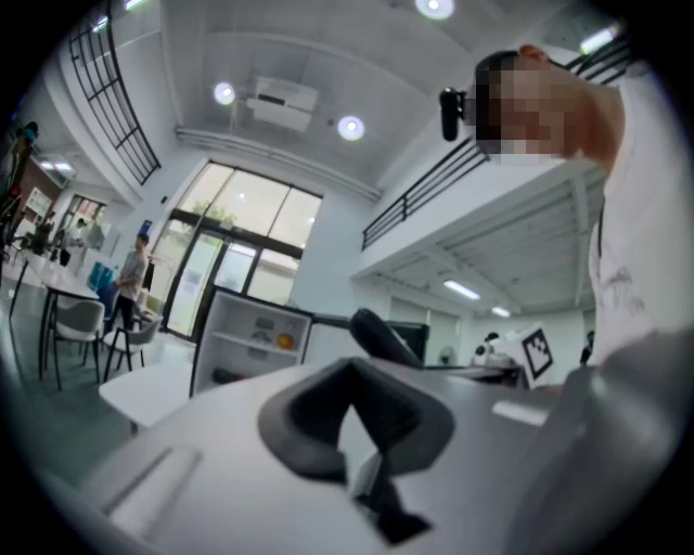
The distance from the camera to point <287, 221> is 146.7 inches.
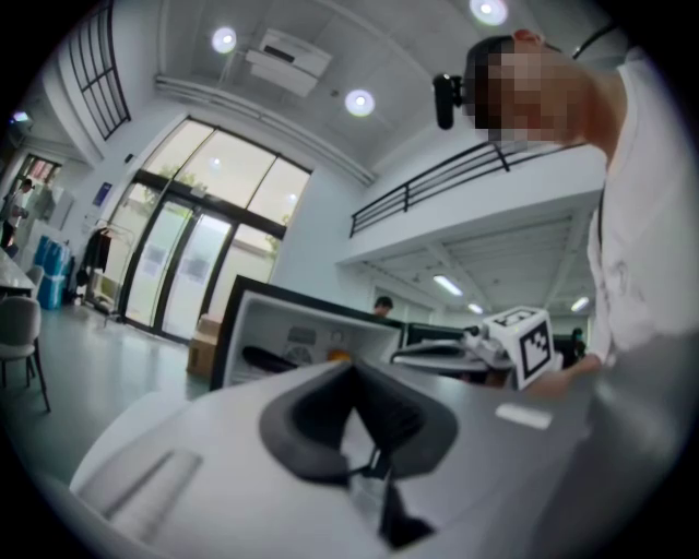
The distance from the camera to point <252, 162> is 110.1 inches.
